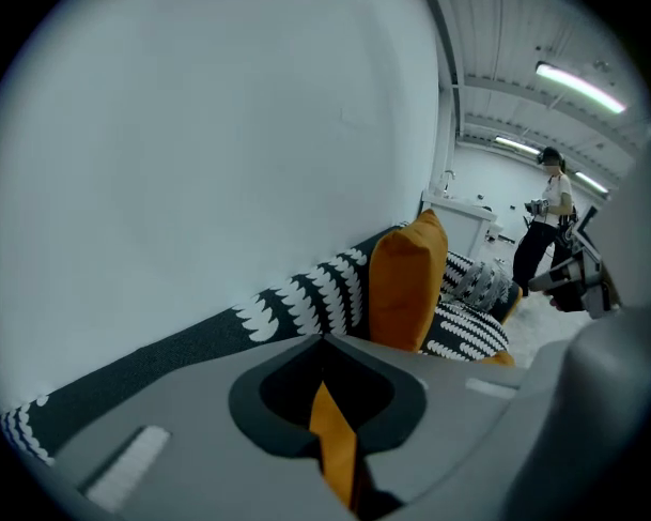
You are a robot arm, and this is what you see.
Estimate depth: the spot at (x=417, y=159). Roughly 64.9 cm from the viewpoint.
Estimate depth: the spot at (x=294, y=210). Roughly 22.9 cm from the viewpoint.
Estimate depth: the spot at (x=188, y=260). Roughly 14.0 cm from the viewpoint.
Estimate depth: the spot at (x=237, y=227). Roughly 17.3 cm from the viewpoint.
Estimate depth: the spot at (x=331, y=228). Roughly 31.1 cm from the viewpoint.
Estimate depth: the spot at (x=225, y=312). Roughly 18.8 cm from the viewpoint.
